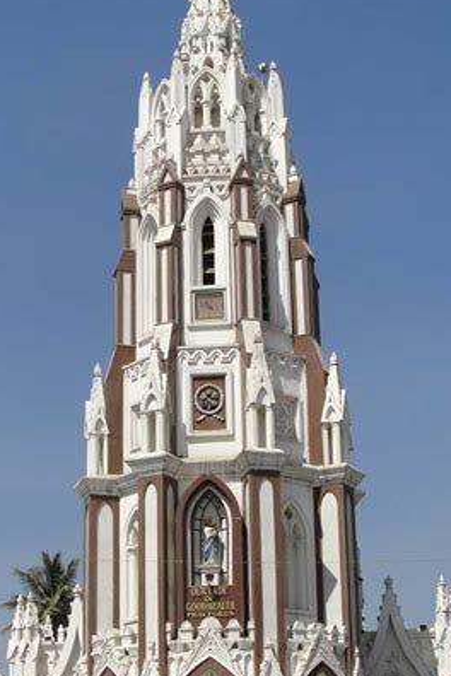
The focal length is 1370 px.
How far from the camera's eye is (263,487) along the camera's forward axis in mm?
42498

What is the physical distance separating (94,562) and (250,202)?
13.3 m

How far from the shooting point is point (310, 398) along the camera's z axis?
46280mm

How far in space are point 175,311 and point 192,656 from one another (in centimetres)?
1190

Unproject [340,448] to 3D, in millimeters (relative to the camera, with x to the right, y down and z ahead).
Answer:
(3807, 3638, 45231)

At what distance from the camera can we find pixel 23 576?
2749 inches

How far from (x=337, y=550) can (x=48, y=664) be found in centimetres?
1043

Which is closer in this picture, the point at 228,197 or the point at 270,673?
the point at 270,673

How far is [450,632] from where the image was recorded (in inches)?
1806

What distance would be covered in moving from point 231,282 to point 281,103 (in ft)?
28.2

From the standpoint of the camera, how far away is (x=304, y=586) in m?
43.7

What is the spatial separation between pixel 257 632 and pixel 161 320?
11.2 meters

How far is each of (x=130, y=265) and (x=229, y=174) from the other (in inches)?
185

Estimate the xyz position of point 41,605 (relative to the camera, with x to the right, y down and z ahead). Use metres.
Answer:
(-9.09, 13.23, 67.36)

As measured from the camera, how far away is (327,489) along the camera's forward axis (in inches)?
1770

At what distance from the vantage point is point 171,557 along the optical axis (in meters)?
42.2

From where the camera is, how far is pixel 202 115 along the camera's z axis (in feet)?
163

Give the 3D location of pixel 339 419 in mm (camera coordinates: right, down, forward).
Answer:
(3771, 2695, 45517)

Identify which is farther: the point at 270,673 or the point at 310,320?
the point at 310,320

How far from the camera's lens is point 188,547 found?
42767 mm
